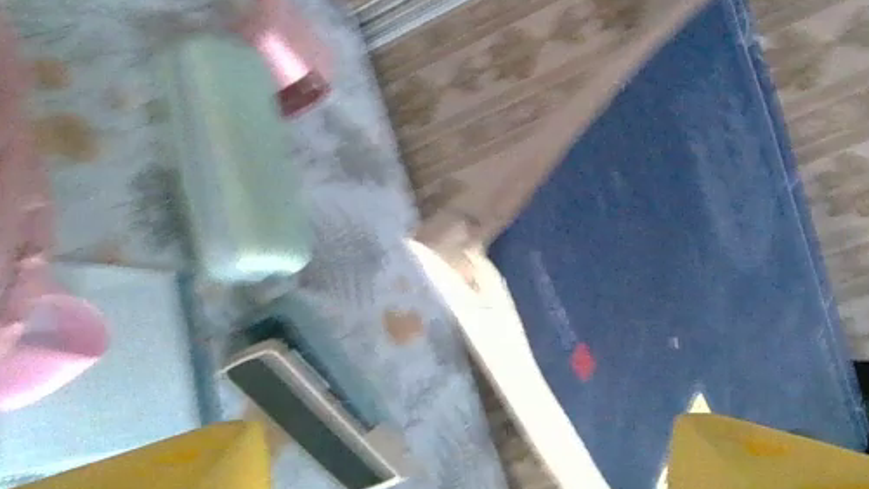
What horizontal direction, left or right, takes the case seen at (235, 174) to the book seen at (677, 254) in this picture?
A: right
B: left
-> A
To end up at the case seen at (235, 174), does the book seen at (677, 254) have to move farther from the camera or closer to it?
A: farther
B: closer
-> A
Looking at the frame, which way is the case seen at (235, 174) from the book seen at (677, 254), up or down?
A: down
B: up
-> B
